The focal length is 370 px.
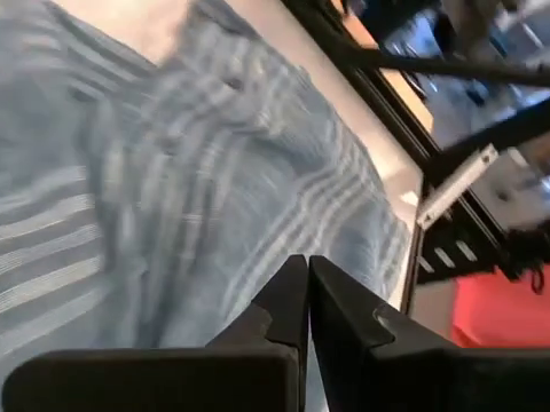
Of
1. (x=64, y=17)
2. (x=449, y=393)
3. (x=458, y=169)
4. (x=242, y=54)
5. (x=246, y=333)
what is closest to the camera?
(x=449, y=393)

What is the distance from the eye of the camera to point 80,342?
0.673 feet

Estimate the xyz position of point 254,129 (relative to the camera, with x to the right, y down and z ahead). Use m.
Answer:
(-0.020, -0.076, 0.370)

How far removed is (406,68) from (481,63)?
9.4cm

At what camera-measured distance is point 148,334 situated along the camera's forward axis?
0.23 m

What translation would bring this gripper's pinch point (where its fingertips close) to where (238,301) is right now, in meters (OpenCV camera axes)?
(-0.037, 0.052, 0.172)

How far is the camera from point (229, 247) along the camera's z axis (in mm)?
296

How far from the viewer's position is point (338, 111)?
1.671 ft

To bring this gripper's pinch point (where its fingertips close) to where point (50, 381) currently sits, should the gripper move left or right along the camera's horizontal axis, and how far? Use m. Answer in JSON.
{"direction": "left", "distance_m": 0.031}

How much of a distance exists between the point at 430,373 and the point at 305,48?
526mm

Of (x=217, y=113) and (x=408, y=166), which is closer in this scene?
(x=217, y=113)

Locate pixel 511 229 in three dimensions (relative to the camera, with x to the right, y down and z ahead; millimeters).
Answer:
(446, 44, 696)

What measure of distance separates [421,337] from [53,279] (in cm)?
21.4

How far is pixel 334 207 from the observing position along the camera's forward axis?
414 millimetres

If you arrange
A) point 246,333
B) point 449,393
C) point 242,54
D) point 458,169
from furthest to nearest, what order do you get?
point 458,169, point 242,54, point 246,333, point 449,393

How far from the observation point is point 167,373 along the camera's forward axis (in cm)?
3.5

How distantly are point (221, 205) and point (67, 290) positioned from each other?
13.1 centimetres

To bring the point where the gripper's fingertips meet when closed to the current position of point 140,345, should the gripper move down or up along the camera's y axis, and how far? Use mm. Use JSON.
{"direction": "down", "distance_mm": 63}

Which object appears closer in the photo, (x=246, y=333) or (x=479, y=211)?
(x=246, y=333)

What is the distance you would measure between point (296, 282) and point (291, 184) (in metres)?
0.30

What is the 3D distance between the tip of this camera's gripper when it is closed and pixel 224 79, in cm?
29.7

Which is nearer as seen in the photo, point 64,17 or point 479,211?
point 64,17

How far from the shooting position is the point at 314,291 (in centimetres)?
9.0

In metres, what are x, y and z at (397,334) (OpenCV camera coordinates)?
(0.020, 0.021, 0.061)

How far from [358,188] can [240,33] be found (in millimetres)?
223

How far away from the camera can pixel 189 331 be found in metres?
0.24

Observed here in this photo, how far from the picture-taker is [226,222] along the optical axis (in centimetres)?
30.3
